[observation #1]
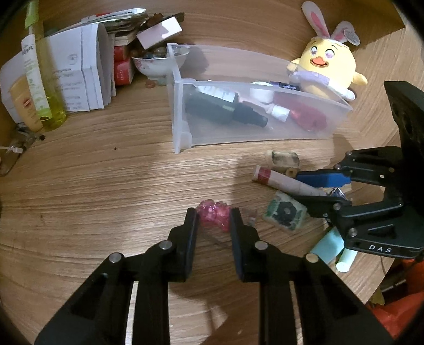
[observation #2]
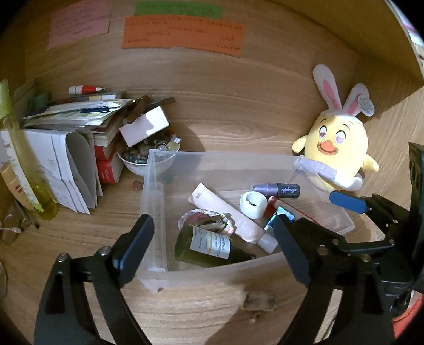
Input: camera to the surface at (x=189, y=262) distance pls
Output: Approximately 15 centimeters.
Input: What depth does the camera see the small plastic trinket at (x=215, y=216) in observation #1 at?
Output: Approximately 13 centimeters.
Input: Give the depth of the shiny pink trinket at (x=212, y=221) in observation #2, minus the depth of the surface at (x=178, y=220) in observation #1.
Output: 7 centimeters.
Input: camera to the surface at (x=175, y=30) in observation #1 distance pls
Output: Approximately 20 centimeters.
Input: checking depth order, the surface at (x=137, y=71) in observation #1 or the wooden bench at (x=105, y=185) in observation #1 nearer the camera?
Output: The wooden bench at (x=105, y=185) in observation #1.
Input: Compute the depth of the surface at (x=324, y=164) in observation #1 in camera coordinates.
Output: Approximately 20 centimeters.
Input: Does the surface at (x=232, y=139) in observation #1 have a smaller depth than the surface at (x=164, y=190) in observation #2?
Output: Yep.
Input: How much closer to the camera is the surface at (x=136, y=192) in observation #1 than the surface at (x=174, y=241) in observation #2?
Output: 7 centimeters.
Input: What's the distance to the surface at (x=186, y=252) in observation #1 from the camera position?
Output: Approximately 8 centimeters.
